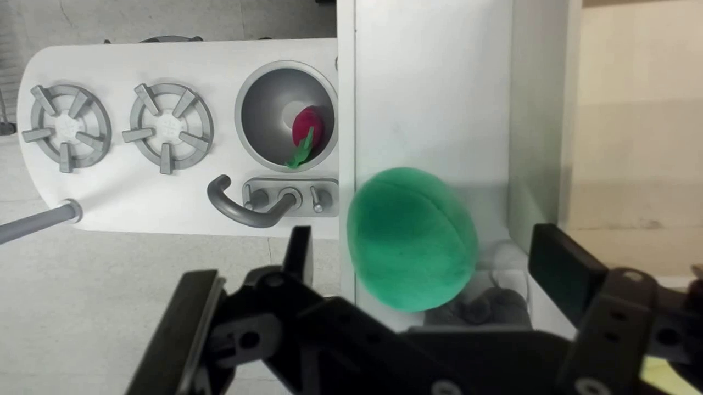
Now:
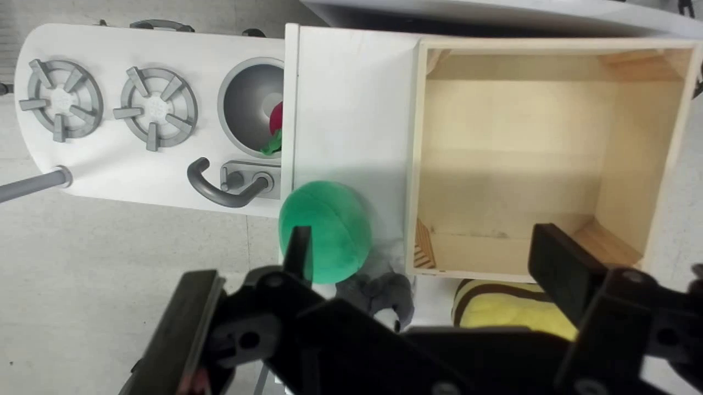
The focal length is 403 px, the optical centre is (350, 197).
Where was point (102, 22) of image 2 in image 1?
[106, 41]
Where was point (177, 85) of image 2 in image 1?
[189, 100]
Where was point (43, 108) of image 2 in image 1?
[47, 138]
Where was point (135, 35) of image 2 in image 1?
[142, 50]
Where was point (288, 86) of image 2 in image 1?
[344, 46]
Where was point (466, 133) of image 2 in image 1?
[596, 84]
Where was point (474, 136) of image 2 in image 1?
[608, 88]
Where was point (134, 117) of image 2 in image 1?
[145, 139]
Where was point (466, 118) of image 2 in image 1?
[596, 64]
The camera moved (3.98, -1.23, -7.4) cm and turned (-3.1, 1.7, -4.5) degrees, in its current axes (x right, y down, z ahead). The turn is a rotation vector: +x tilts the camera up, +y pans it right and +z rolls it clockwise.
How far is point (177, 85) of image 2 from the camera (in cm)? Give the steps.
In image 1: (189, 100)
Lens distortion: small
Without the rotation = (189, 100) rotated by (3.1, -1.7, 4.5) degrees = (182, 62)
Disparity in y = 62 - 85 = -23 px
Pixels from centre = 62 - 197 = -135 px
Depth = (focal length * move down - pixels from centre * move ahead) / disparity = (403 * (-1.23) - (-135) * (-7.4)) / (-23) = (-495.69 - 999) / (-23) = -1494.69 / (-23) = 65.0 cm
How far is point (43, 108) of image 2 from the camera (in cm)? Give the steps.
In image 1: (47, 138)
Lens distortion: small
Without the rotation = (47, 138) rotated by (3.1, -1.7, 4.5) degrees = (31, 89)
Disparity in y = 89 - 108 = -19 px
Pixels from centre = 89 - 197 = -108 px
Depth = (focal length * move down - pixels from centre * move ahead) / disparity = (403 * (-1.23) - (-108) * (-7.4)) / (-19) = (-495.69 - 799.2) / (-19) = -1294.89 / (-19) = 68.2 cm
